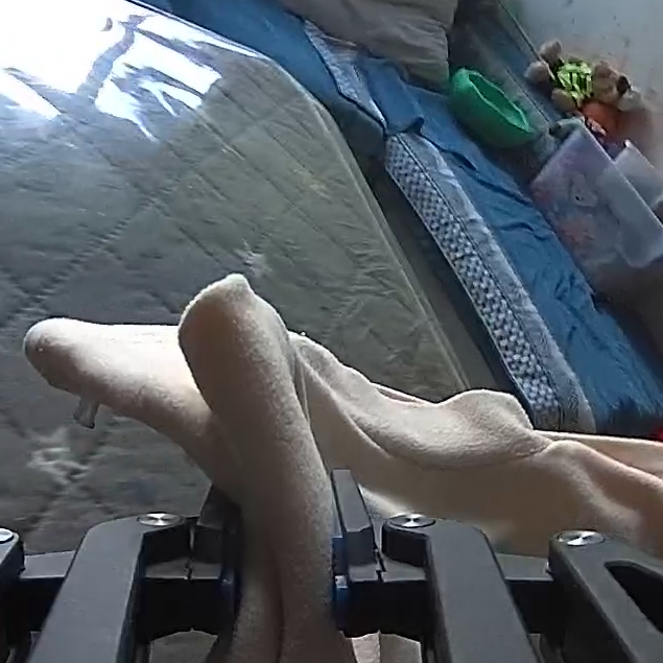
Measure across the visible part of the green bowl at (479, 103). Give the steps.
Actual size ~ 26.4 cm
Edges: (450, 78), (522, 145)
Size in pixels = sqrt((522 - 450)**2 + (145 - 78)**2) = 98 px
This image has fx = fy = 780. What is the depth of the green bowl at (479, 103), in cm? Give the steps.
Distance from the camera = focal length * actual size / size in pixels = 780 * 26.4 / 98 = 210.1 cm
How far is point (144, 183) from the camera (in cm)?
38.0
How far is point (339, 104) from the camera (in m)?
1.590
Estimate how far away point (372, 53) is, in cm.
191.5
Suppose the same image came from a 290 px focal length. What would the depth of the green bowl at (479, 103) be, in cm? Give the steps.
Distance from the camera = focal length * actual size / size in pixels = 290 * 26.4 / 98 = 78.1 cm
